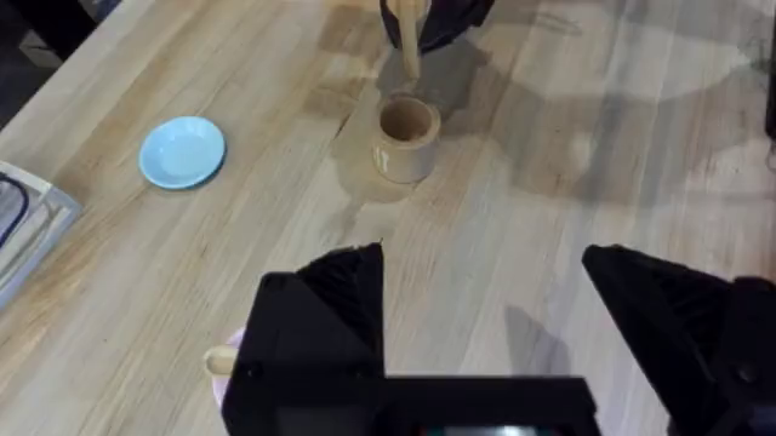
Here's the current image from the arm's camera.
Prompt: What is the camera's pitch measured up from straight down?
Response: 25 deg

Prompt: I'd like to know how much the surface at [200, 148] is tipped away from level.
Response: 6 deg

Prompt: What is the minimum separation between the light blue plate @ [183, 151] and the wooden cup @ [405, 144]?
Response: 14.3 cm

